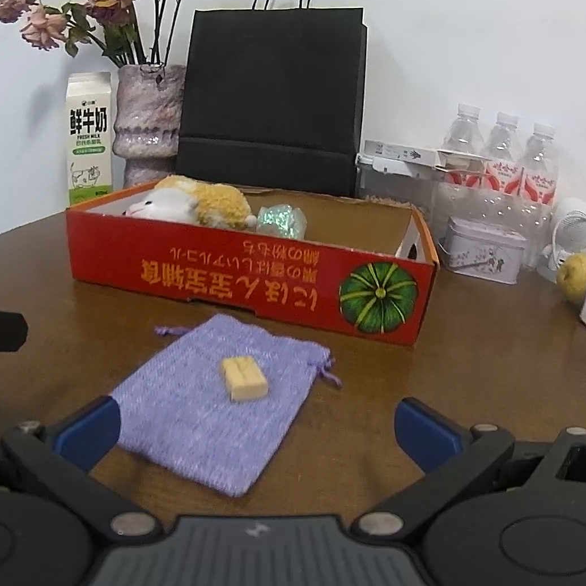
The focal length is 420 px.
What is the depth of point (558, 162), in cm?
48.1
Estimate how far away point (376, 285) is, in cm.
30.2
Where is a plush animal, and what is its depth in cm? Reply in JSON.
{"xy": [189, 205], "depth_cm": 35.0}
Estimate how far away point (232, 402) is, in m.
0.237
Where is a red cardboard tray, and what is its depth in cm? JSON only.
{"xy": [258, 283], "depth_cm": 32.9}
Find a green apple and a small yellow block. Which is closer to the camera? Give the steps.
Green apple: pixel (578, 278), depth: about 40.3 cm
Small yellow block: pixel (243, 378), depth: about 24.2 cm
Compare the depths: 24.2 < 40.3
Closer to the camera: small yellow block
